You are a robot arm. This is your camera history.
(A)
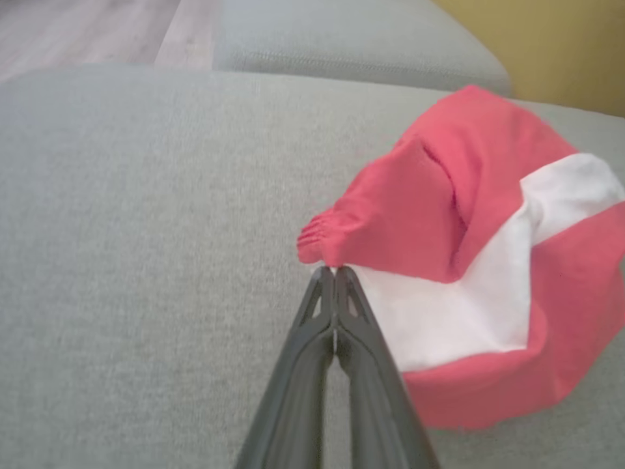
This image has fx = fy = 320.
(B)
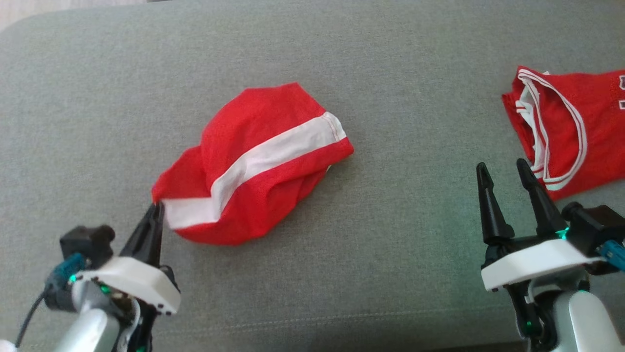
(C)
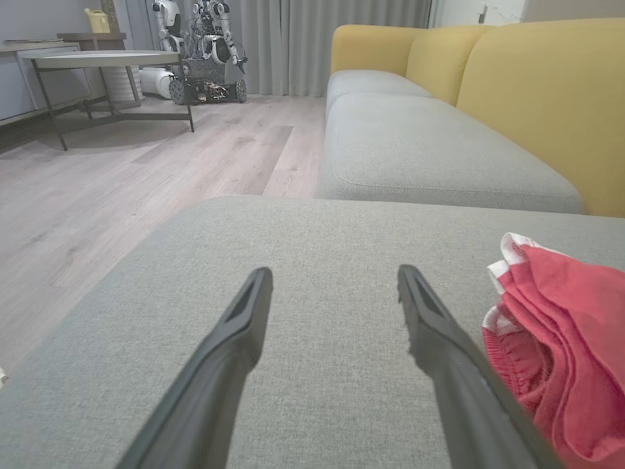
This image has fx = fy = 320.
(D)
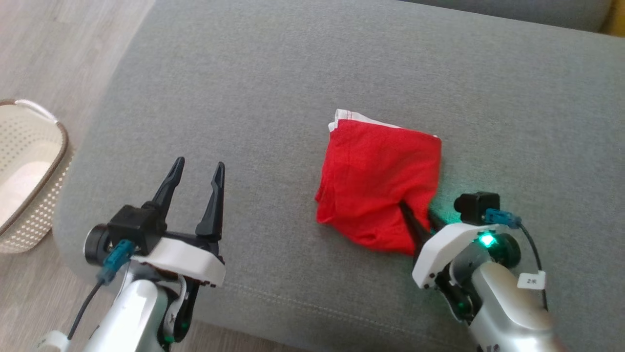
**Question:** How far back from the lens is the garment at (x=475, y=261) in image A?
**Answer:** 120 mm

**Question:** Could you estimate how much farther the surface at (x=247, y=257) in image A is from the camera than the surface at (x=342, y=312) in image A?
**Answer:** 105 mm

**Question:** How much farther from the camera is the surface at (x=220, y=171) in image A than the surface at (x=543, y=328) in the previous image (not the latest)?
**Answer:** 57 mm

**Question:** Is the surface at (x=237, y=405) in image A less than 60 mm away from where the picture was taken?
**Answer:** no

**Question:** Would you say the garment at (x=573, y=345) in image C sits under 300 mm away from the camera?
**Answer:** yes

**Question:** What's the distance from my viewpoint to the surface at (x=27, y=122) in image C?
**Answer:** 2333 mm

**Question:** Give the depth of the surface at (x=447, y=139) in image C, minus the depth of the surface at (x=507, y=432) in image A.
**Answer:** 663 mm

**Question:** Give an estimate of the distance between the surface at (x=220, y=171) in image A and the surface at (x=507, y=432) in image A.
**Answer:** 230 mm

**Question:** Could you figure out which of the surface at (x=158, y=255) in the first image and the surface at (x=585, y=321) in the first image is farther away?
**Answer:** the surface at (x=158, y=255) in the first image

